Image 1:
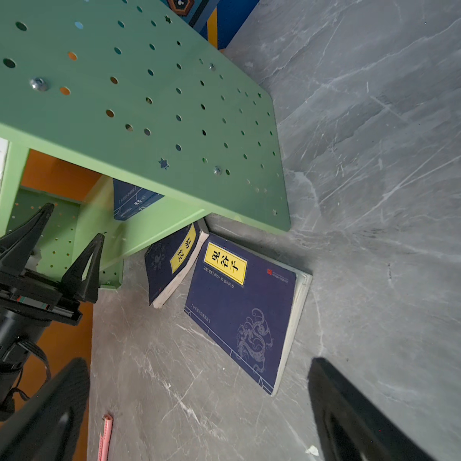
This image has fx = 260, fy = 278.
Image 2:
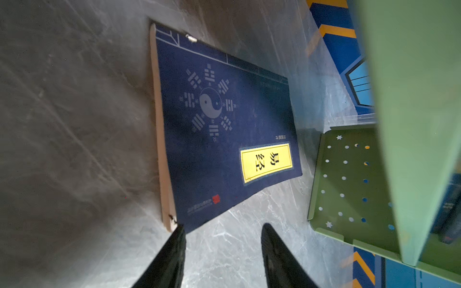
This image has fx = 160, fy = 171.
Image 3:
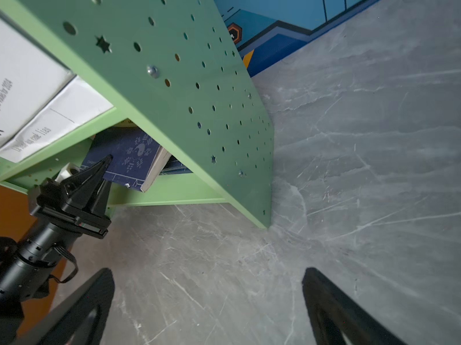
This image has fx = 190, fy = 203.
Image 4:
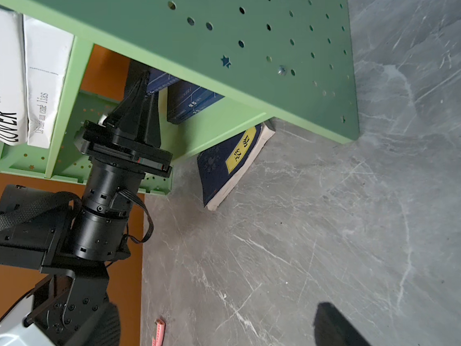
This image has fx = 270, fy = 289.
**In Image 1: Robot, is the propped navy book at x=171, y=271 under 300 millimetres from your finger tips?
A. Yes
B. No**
B

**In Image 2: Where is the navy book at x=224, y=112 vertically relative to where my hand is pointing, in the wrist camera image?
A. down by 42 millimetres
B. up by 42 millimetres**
B

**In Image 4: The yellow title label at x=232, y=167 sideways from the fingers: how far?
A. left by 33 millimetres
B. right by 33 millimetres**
B

